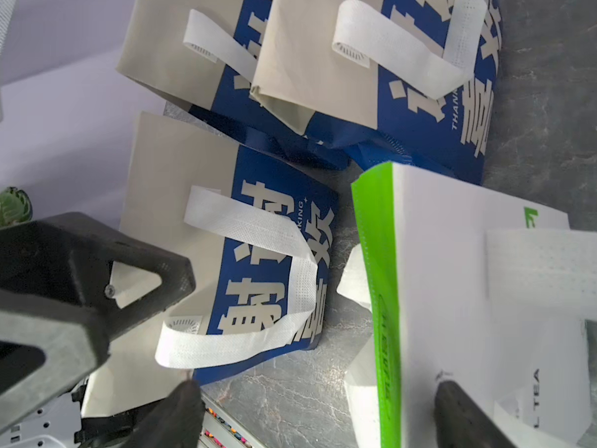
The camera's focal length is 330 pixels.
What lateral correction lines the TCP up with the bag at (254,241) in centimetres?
Lining my fingers up with the bag at (254,241) takes a sideways move of 4.7 cm to the left.
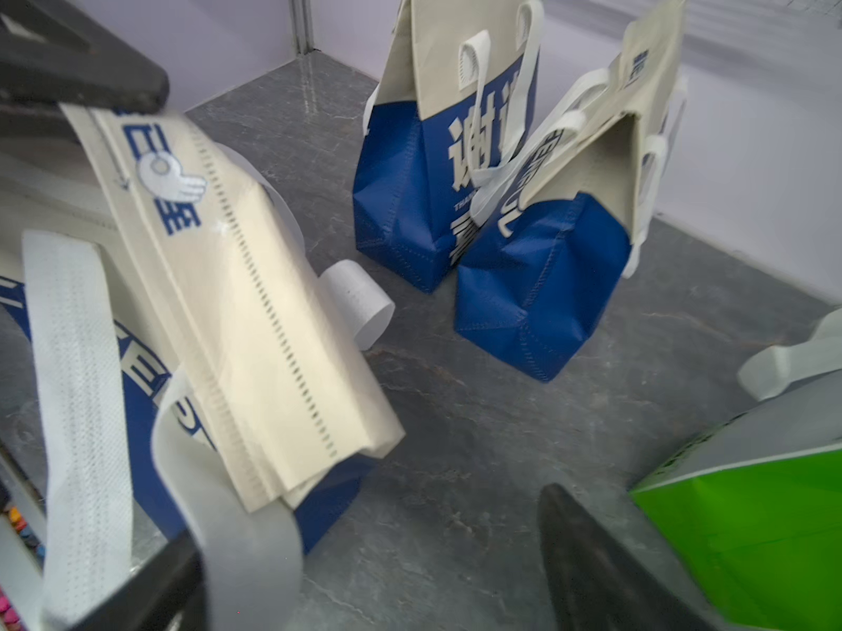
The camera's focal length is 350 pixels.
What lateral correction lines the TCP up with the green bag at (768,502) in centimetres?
Lining my fingers up with the green bag takes a sideways move of 23.6 cm to the right.
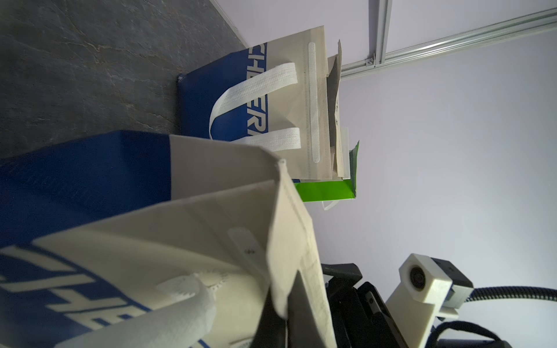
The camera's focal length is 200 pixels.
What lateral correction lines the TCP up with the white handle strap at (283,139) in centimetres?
Lining my fingers up with the white handle strap at (283,139) takes a sideways move of 0.3 cm to the right.
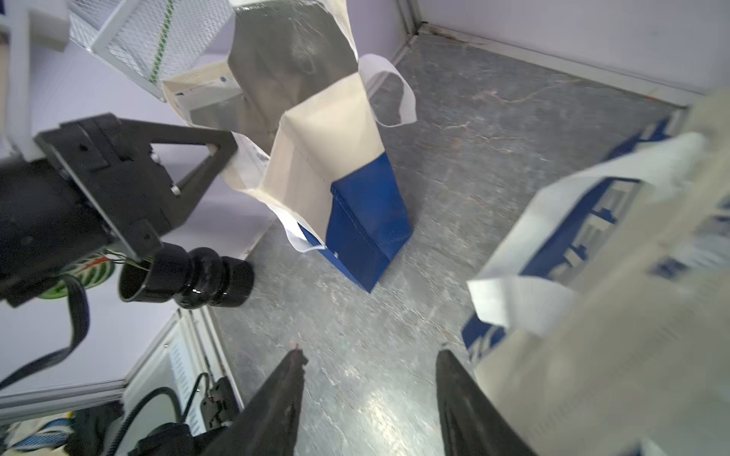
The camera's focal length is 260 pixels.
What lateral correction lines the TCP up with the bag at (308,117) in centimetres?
Lining my fingers up with the bag at (308,117) takes a sideways move of 4.8 cm to the left.
